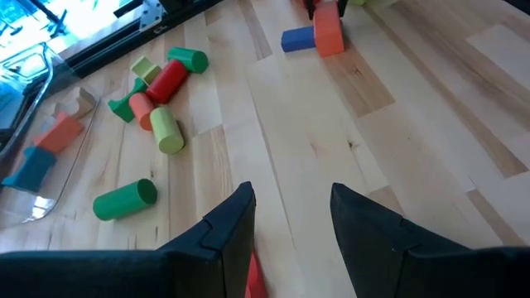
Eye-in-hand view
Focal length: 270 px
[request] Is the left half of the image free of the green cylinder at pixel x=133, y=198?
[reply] no
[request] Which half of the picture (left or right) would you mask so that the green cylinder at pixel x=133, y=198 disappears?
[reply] left
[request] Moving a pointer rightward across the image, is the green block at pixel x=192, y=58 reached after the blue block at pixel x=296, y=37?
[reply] no
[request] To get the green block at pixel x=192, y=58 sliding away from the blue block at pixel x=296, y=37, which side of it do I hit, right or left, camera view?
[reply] right
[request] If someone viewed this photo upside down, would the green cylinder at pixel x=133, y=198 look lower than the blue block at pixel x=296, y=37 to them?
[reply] no
